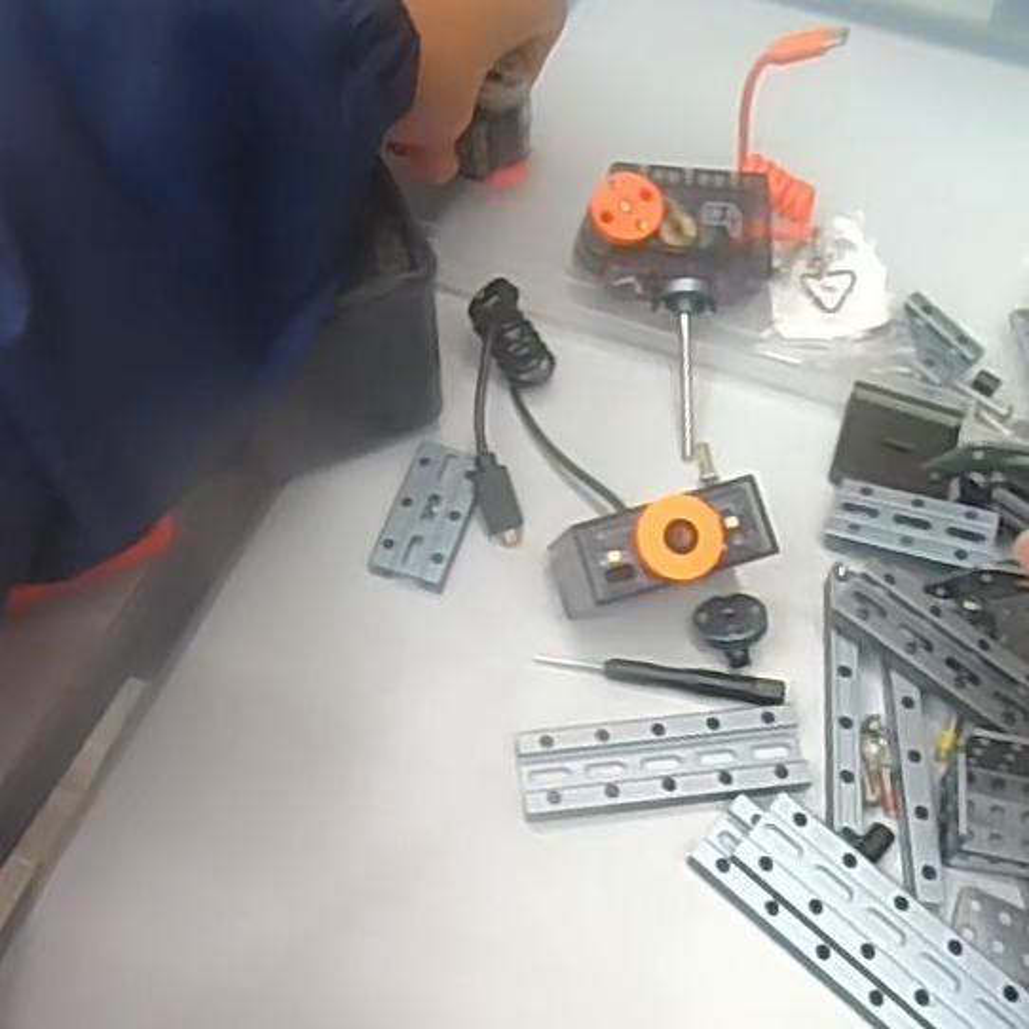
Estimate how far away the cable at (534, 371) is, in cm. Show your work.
Opposite edges: (489, 282), (613, 512)
Actual span across the view ≈ 8.5 cm
Span in pixels = √((613 − 489)² + (512 − 282)²) = 261 px
Focal length ≈ 1090 px
Depth = focal length × actual span / span in pixels = 1090 × 8.5 / 261 = 35.5 cm
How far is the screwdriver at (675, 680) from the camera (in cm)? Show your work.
Opposite edges: (535, 658), (787, 694)
Actual span across the view ≈ 7.5 cm
Span in pixels = √((787 − 535)² + (694 − 658)²) = 255 px
Depth = focal length × actual span / span in pixels = 1090 × 7.5 / 255 = 32.1 cm
